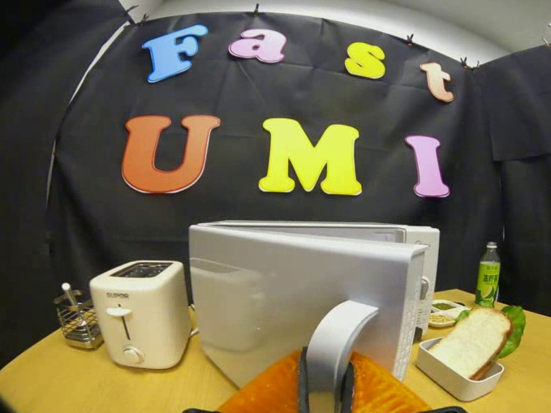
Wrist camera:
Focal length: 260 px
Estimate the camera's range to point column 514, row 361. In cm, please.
It's roughly 21.5 cm from the lens.

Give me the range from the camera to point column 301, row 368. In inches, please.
4.0 in from the camera.

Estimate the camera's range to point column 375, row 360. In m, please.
Depth: 0.114 m.

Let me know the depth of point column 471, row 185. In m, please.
Approximately 0.868 m.

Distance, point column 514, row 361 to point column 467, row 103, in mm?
Close to 1249 mm.

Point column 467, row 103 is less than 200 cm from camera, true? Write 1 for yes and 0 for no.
1

